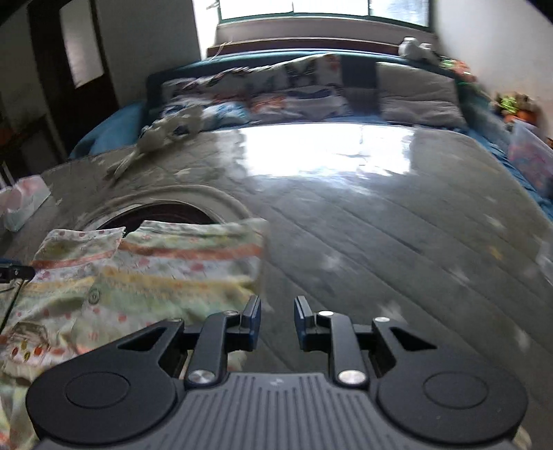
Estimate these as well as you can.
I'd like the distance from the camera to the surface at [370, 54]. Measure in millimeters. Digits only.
1289
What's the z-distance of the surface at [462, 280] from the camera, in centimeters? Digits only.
19.3
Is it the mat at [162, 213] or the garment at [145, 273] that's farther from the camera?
mat
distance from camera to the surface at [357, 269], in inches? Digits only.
8.5
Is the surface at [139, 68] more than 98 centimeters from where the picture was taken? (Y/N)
Y.
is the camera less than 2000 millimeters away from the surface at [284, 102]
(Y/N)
Y.
